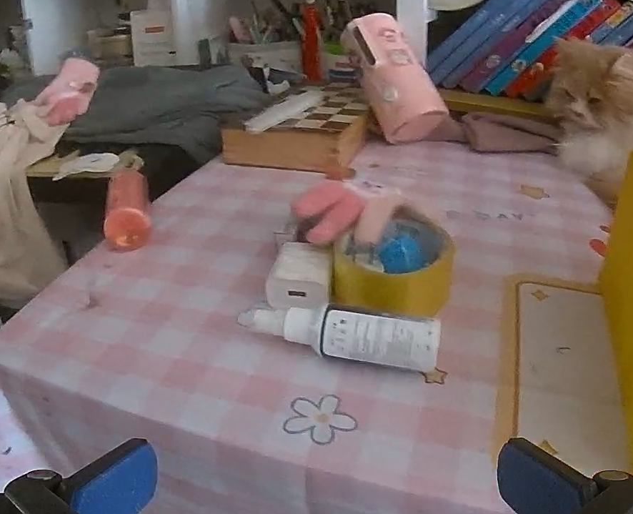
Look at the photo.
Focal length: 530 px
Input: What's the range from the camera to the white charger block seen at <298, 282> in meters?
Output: 0.365 m
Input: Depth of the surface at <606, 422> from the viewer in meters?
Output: 0.272 m
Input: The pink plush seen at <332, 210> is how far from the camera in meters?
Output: 0.401 m
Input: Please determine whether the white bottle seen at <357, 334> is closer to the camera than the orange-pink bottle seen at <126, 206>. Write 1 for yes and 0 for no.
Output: 1
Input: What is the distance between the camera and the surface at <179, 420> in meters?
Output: 0.287 m
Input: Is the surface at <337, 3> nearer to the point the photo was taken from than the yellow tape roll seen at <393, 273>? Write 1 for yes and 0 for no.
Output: 0
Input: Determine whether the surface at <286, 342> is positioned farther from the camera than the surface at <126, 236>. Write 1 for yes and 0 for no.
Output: 0
